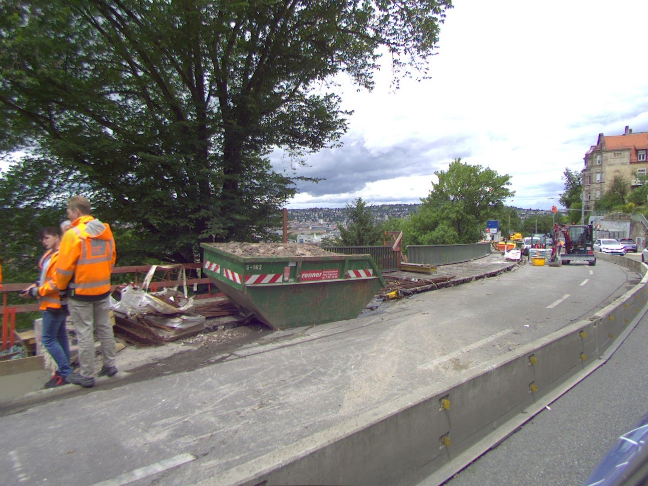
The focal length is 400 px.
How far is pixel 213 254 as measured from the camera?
24.1 feet

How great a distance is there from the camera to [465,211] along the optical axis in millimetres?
37507

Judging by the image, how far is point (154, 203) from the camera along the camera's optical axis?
396 inches

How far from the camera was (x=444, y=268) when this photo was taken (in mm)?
18616

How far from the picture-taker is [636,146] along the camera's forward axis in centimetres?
8103

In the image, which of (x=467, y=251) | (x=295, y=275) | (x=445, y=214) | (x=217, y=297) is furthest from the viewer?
(x=445, y=214)

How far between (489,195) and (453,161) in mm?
5684

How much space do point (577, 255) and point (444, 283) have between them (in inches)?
631

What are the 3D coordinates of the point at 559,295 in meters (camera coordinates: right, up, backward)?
(6.37, -1.37, -11.16)

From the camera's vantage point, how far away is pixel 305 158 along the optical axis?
17.3 meters

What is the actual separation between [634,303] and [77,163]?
1214 centimetres

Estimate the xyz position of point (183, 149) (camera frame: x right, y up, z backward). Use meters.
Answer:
(-3.73, 2.39, -10.51)

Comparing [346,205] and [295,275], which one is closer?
[295,275]

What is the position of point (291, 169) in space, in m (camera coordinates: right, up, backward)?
(-1.42, 3.14, -17.74)

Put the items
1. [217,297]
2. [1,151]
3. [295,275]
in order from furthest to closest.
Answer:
[1,151]
[217,297]
[295,275]

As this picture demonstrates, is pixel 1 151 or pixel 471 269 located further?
pixel 471 269

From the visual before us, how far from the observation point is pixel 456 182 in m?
40.0

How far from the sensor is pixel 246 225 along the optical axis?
12.4 metres

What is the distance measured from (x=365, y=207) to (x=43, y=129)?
118ft

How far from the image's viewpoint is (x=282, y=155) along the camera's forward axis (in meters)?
17.5

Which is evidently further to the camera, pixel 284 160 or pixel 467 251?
pixel 467 251

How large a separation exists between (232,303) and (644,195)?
74540 millimetres

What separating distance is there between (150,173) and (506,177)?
36488 mm
